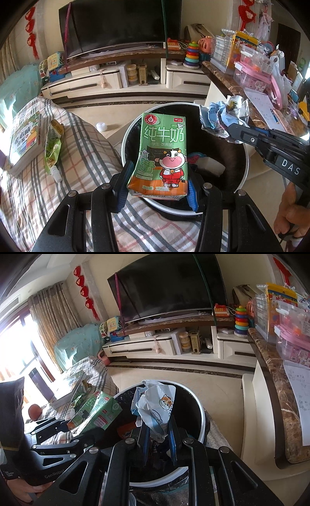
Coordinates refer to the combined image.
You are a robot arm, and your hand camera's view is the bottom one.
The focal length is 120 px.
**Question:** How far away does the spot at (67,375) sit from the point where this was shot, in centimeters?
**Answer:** 56.8 cm.

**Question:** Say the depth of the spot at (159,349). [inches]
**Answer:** 45.9 in.

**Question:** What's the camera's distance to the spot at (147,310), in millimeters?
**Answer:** 1142 mm.

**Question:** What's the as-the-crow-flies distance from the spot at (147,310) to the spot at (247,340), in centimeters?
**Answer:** 105.4 cm.

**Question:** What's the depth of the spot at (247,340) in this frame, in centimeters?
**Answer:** 65.0 cm.

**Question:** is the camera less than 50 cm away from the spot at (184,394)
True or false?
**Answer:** True.

